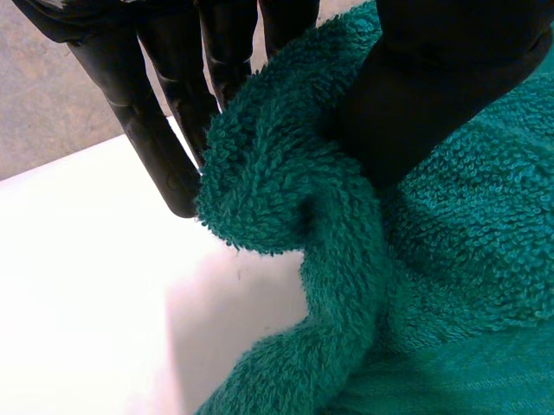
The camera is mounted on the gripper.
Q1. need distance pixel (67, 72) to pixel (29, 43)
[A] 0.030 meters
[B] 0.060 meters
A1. B

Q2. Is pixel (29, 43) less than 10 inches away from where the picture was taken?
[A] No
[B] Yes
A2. A

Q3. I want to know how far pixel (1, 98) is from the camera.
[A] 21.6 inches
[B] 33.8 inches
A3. A

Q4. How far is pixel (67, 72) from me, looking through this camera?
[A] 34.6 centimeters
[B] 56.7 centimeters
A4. B

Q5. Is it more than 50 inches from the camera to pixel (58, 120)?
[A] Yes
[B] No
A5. B

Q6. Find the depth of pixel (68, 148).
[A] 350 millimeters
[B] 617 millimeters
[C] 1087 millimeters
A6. B

